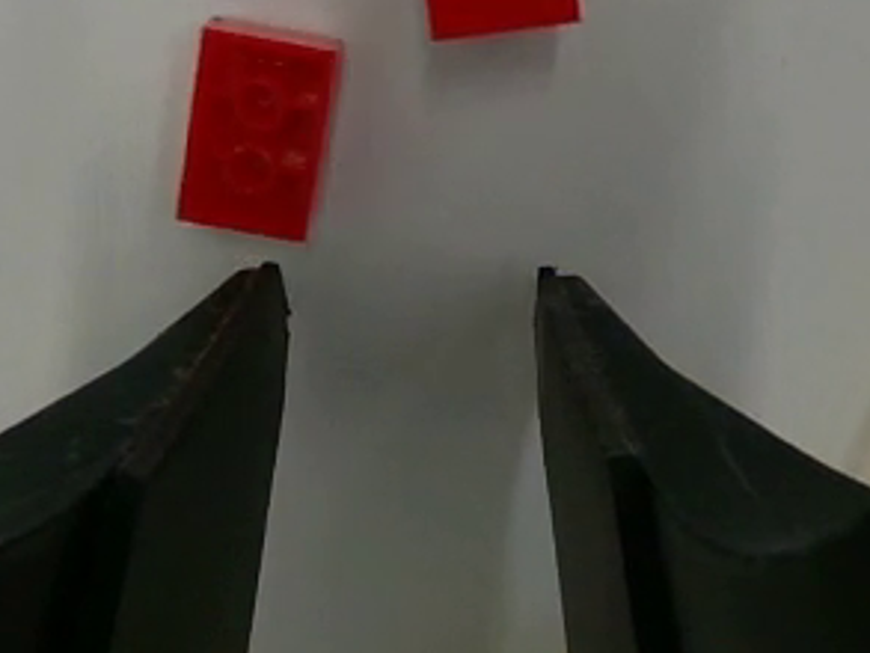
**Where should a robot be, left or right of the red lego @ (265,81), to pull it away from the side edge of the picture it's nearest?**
Right.

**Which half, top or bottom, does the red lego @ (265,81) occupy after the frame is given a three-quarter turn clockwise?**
Bottom.

